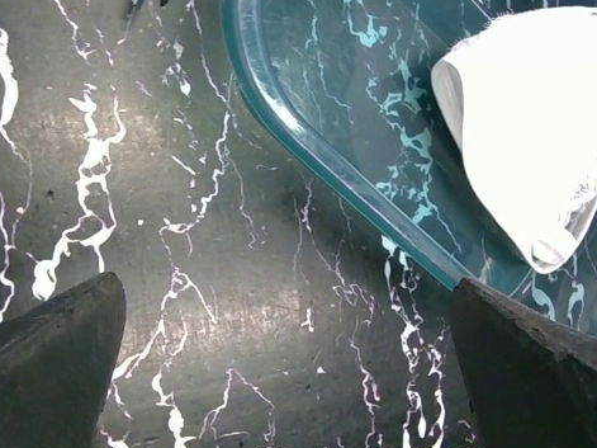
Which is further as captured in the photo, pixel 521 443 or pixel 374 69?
pixel 374 69

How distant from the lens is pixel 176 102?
0.32 meters

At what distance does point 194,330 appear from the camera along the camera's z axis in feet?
1.06

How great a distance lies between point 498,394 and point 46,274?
24.5cm

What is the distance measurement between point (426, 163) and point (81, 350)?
0.32 meters

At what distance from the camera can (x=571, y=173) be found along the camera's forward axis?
40.4 cm

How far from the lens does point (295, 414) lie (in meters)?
0.35

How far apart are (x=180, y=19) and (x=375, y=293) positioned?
0.709 ft

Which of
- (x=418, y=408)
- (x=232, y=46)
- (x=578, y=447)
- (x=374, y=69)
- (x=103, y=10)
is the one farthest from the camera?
(x=418, y=408)

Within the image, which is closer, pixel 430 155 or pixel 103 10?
pixel 103 10

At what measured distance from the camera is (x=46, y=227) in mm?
286

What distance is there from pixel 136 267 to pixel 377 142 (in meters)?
0.18

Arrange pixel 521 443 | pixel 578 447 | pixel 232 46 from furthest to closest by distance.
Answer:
pixel 232 46 → pixel 521 443 → pixel 578 447

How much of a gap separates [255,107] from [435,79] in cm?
16.7

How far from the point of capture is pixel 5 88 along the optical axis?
0.902 ft

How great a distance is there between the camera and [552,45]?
361 millimetres

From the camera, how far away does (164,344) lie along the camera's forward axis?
0.32 m

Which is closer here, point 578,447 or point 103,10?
point 578,447

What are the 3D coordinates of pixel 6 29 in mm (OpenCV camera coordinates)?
(-149, -99, 275)

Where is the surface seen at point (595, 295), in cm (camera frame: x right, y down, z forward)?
(26.3, 6.3, 48.5)

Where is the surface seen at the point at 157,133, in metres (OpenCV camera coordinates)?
(-0.080, -0.051, 0.310)

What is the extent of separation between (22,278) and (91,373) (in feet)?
0.60

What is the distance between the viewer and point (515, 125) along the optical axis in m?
0.37
